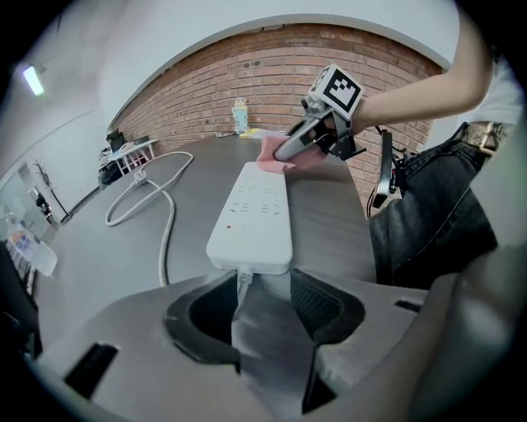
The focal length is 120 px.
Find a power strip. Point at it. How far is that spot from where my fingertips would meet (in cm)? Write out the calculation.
Where the fingertips would meet: pixel (272, 266), depth ~ 11.0 cm
Power strip: pixel (251, 233), depth ~ 12.7 cm
Forward = object depth - fingertip depth = 12.7 - 11.0 = 1.7 cm
Right of the fingertips ~ -2.1 cm
Down from the fingertips ~ -2.8 cm
Distance = sqrt(forward**2 + right**2 + down**2) = sqrt(1.7**2 + (-2.1)**2 + (-2.8)**2) = 3.9 cm
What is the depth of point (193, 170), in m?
0.325
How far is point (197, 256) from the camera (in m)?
0.136
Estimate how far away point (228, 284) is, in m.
0.088
